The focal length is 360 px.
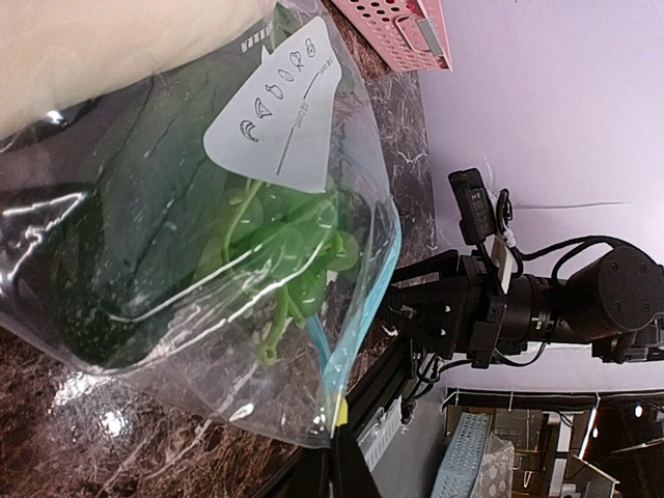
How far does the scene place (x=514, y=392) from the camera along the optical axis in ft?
2.188

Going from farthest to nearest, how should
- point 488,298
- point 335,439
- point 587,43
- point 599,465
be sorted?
1. point 599,465
2. point 587,43
3. point 488,298
4. point 335,439

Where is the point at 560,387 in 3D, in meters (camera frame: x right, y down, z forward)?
(0.515, 0.297, 0.613)

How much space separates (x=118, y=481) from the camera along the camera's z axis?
111 millimetres

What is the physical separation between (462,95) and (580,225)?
0.348 m

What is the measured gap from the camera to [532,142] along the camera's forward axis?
584 mm

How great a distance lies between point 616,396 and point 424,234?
574mm

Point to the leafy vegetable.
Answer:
(136,208)

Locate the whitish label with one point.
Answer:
(281,118)

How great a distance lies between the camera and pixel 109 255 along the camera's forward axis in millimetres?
94

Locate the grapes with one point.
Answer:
(296,254)

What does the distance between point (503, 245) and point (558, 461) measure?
0.703 m

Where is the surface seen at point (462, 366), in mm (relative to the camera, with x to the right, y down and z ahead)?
(310, 259, 724)

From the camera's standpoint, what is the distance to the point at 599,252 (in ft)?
1.784

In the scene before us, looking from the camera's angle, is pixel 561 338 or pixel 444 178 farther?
pixel 444 178

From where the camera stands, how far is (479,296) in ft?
0.791

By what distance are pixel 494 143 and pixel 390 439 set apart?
21.97 inches

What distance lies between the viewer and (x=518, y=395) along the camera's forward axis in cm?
65.7

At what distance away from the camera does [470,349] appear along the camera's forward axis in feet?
0.792

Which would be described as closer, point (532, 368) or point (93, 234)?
point (93, 234)
